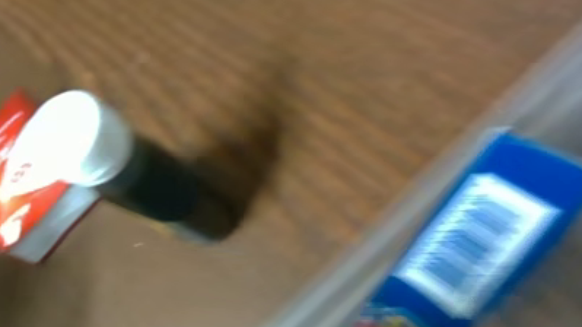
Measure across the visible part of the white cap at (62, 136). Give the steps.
True size ≈ 3.1 cm
Edges: (57, 95), (68, 182)
Size in the image = √((68 − 57)² + (182 − 95)²) = 88 px
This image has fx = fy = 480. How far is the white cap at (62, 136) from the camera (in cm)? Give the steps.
Depth = focal length × true size ÷ size in the image = 480 × 3.1 ÷ 88 = 16.9 cm
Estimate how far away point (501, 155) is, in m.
0.122
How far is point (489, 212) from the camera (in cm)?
11.9
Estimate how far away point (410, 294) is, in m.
0.120
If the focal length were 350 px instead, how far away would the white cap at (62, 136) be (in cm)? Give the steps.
Depth = focal length × true size ÷ size in the image = 350 × 3.1 ÷ 88 = 12.3 cm
